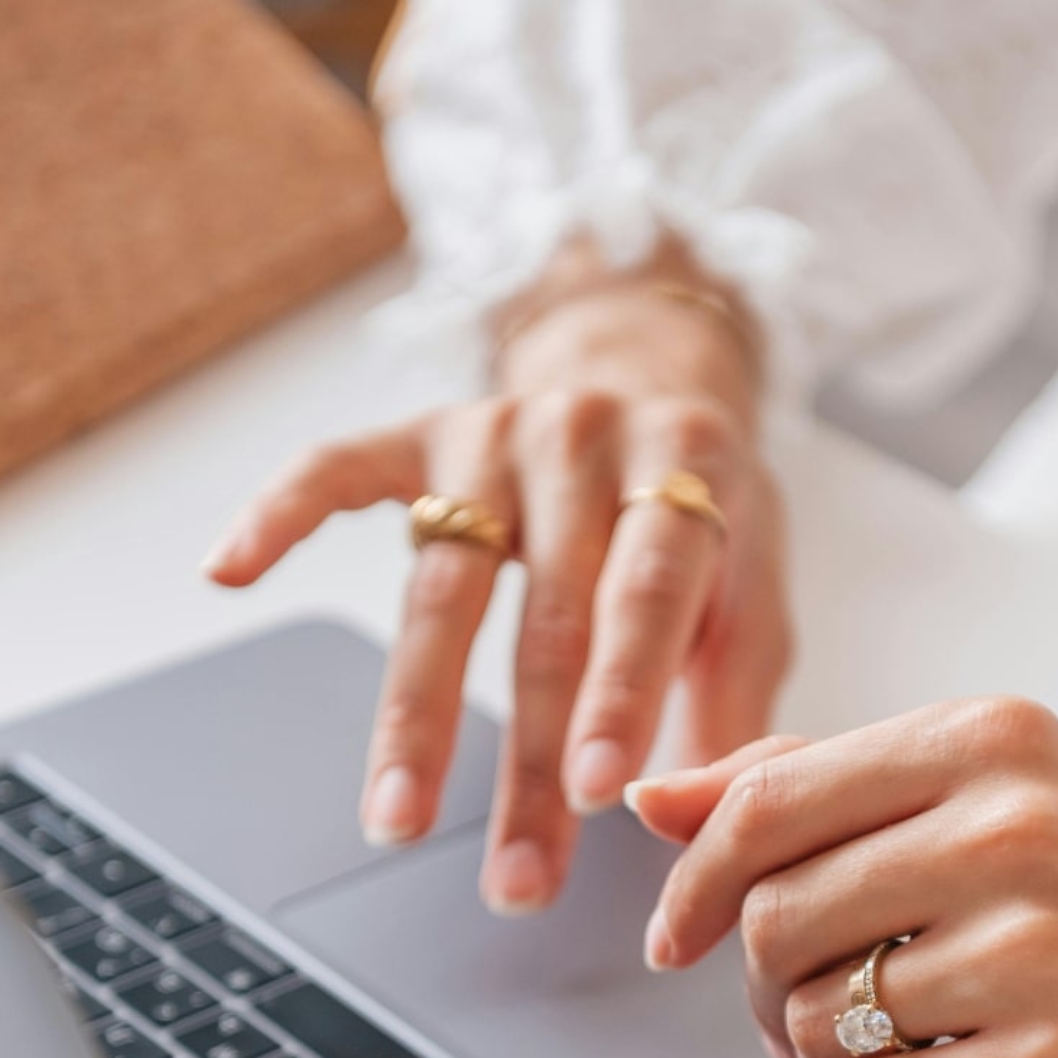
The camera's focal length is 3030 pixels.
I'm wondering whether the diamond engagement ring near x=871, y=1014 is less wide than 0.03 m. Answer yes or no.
yes
